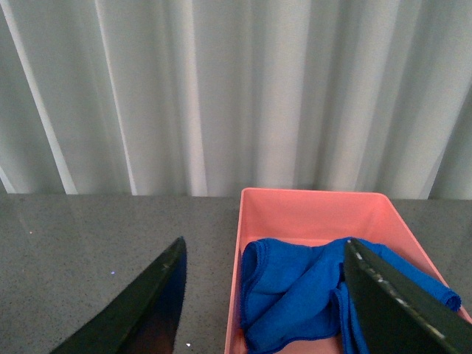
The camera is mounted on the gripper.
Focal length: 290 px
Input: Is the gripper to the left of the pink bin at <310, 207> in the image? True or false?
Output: true
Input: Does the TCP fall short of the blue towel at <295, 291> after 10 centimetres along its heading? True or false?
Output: true
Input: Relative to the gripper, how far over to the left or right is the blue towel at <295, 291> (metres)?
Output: 0.067 to the right
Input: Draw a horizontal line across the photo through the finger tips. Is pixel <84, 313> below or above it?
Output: below
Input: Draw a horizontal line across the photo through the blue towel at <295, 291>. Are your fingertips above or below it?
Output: above
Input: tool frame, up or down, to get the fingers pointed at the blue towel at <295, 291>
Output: down
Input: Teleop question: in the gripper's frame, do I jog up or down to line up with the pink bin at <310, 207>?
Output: down
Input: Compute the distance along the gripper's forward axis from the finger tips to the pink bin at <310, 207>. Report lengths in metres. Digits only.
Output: 0.352
